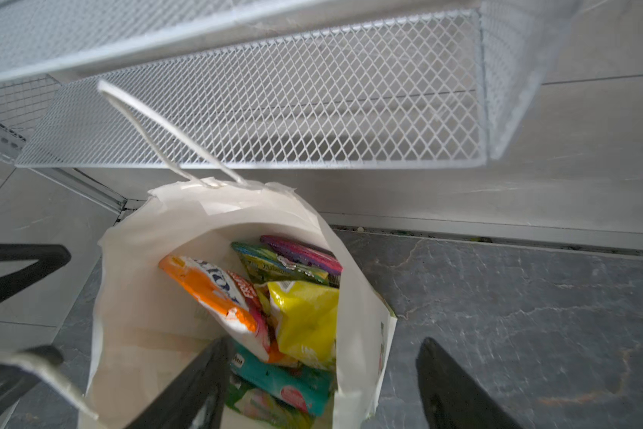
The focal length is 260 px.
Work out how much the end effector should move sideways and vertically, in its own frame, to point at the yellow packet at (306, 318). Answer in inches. You'd move 0.8 in to the left and 3.9 in down.
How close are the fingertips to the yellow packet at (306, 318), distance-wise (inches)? My estimate: 5.5 in.
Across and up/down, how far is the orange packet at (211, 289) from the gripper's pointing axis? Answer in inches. The sideways and vertical offset from the gripper's axis to the orange packet at (211, 289) is 3.8 in to the left and 2.6 in down.
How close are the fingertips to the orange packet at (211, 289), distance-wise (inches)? My estimate: 5.9 in.
